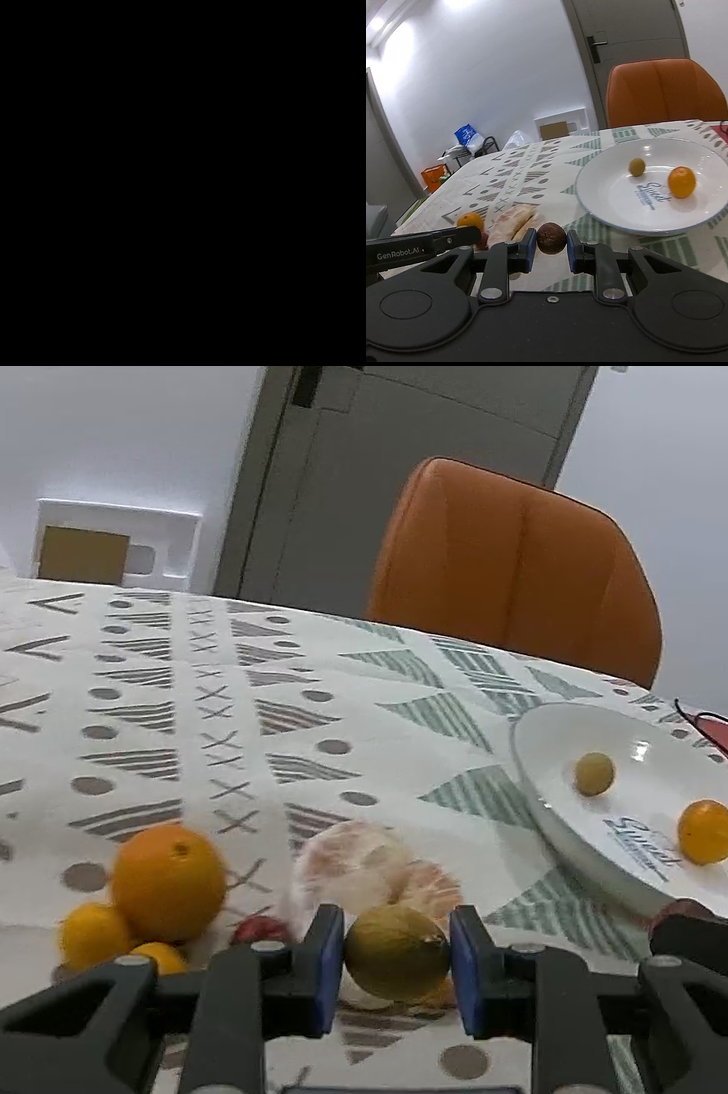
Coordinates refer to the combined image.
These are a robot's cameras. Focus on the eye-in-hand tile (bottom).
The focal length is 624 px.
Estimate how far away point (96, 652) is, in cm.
34.9
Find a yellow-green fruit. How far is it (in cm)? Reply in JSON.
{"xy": [397, 951], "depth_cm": 12.8}
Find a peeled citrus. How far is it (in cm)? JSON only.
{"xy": [374, 867], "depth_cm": 24.2}
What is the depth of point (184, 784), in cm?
26.4
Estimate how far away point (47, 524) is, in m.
1.336
